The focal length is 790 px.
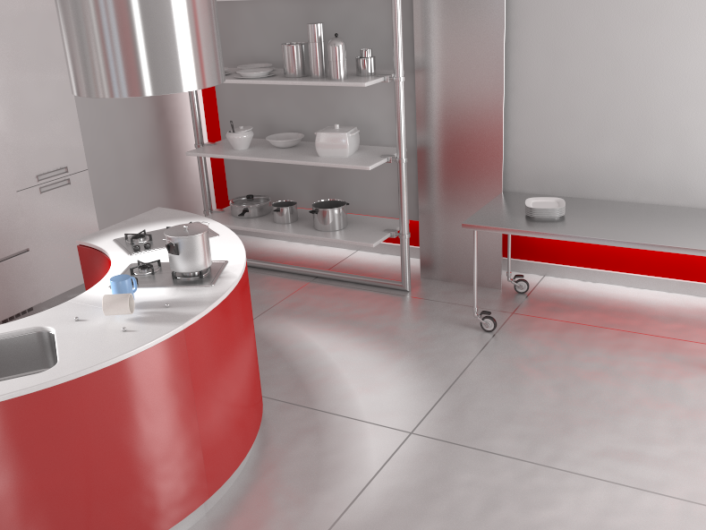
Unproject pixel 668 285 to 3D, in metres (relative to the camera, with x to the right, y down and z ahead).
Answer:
(2.06, 0.13, 5.13)

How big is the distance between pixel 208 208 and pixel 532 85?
2.58 metres

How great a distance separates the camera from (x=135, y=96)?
315 centimetres

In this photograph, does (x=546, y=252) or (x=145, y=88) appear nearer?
(x=145, y=88)

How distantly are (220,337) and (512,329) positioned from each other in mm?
2169

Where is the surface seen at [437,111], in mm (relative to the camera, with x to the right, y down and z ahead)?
(544, -991, 5147)

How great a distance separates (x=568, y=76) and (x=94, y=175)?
10.7 ft

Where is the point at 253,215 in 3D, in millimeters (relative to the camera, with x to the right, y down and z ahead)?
(-723, -361, 5803)

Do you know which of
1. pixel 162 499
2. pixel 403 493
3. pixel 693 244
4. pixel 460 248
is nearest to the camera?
pixel 162 499

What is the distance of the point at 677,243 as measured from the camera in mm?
4033

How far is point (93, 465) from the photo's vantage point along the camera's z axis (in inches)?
109

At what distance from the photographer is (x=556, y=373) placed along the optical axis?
166 inches

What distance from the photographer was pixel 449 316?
5.00 metres

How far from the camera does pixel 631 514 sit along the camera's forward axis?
3.13 m

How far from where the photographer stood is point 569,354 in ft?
14.5

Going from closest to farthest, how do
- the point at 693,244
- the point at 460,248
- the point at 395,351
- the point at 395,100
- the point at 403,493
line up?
1. the point at 403,493
2. the point at 693,244
3. the point at 395,351
4. the point at 395,100
5. the point at 460,248

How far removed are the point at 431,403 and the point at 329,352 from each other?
0.83 meters

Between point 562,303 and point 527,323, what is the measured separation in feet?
1.27

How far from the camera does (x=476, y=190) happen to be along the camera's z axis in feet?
17.0

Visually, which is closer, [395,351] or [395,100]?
[395,351]

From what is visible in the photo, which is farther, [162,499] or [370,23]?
[370,23]

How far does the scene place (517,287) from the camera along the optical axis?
5.26m

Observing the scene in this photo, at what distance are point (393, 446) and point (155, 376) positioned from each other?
1284 millimetres
